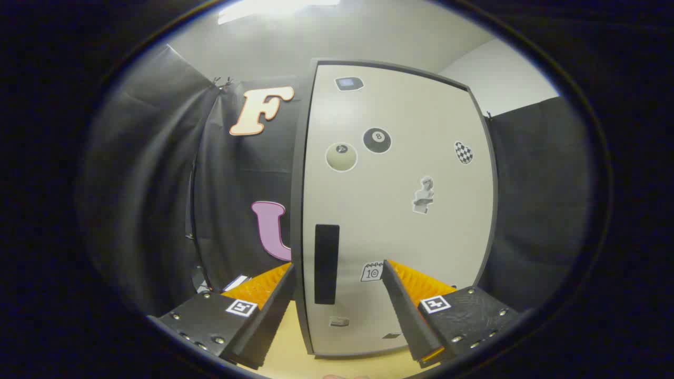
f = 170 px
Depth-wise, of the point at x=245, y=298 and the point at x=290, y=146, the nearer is the point at x=245, y=298.
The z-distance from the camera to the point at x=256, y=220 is 67.0cm.
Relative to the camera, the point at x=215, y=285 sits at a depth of 59.6cm.
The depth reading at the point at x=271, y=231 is 67.4cm.
